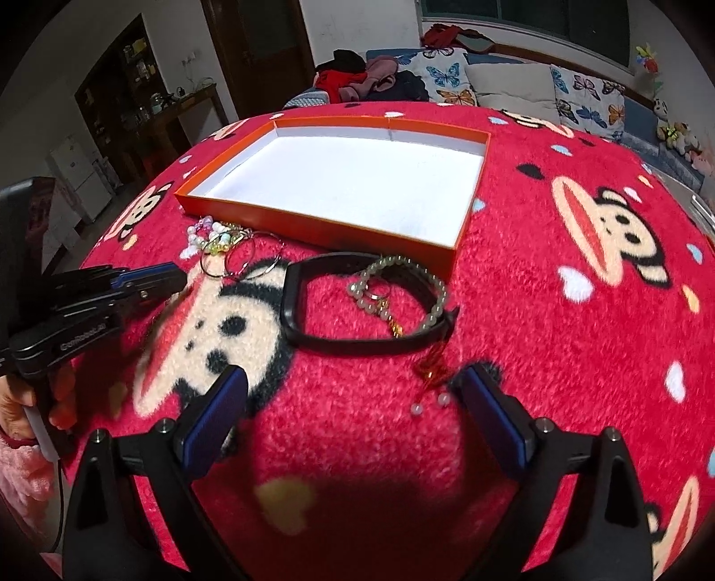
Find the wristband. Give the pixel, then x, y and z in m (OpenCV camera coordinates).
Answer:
(339, 313), at (-0.011, 0.013, 0.160)

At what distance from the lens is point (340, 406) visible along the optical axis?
12.5 cm

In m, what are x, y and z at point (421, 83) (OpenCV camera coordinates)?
(0.344, -1.139, 1.152)

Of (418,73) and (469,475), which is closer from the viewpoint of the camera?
(469,475)

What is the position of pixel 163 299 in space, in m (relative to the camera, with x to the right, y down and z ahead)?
(-0.166, 0.007, 0.191)

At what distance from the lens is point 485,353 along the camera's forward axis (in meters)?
0.134

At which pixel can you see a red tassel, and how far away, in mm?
(431, 365), 130 mm

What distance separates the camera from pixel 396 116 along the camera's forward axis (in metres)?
0.353

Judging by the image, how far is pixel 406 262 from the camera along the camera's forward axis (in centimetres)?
15.6

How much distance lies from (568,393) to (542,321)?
0.156 feet

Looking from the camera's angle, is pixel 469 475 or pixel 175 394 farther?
pixel 175 394

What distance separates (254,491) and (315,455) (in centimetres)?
3.9

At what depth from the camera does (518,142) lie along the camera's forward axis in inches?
10.56

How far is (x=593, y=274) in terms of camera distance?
0.148 m

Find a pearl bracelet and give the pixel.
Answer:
(402, 286)

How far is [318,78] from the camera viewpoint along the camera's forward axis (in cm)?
118.0

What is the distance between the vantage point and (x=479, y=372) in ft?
0.335

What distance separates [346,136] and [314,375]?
0.295m

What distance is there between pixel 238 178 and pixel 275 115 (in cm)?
29.5

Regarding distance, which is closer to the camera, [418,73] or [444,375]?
[444,375]
